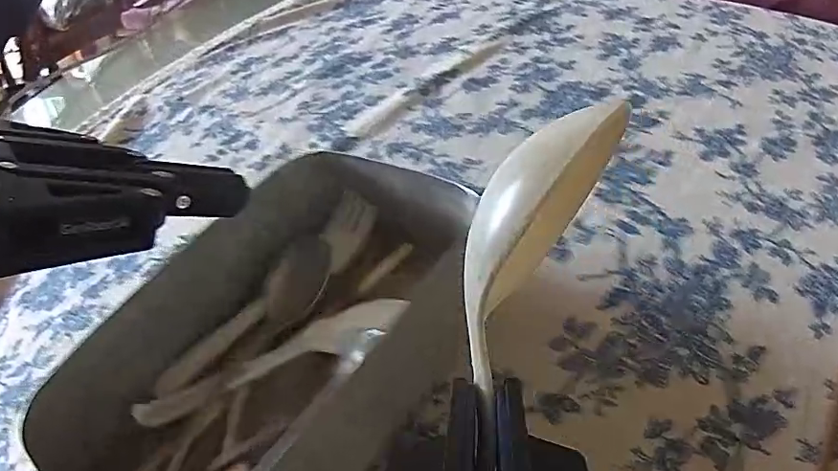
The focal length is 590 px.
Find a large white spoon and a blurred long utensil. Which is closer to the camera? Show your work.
Large white spoon: pixel (546, 202), depth: about 13.0 cm
Blurred long utensil: pixel (829, 454), depth: about 19.6 cm
Depths: 13.0 < 19.6
Answer: large white spoon
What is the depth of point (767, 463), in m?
0.199
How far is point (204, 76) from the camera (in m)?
0.560
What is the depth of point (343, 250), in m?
0.304
